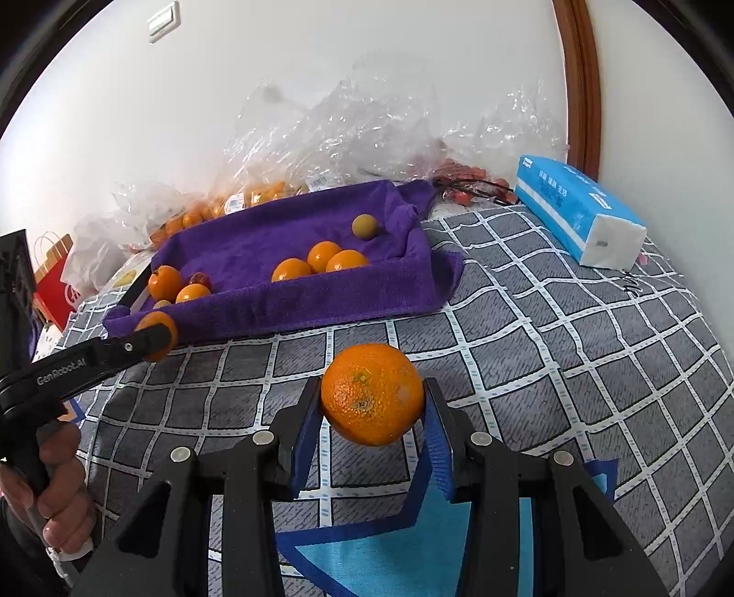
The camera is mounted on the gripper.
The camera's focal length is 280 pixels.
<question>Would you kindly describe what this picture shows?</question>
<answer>A black gripper holds an orange fruit above a grey checked cloth, with more fruit resting on purple fabric behind it and a hand holding another gripper at the left.</answer>
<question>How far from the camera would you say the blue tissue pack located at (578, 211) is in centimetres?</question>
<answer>18.8 cm or so.</answer>
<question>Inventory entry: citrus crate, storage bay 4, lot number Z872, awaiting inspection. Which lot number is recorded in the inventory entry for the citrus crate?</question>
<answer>Lot number Z872</answer>
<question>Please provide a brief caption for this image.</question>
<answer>Gripper holding an orange fruit</answer>
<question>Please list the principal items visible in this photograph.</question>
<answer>Visible are several orange fruits, a purple towel, clear plastic bags, a blue and white pack, a checked cloth and black grippers.</answer>
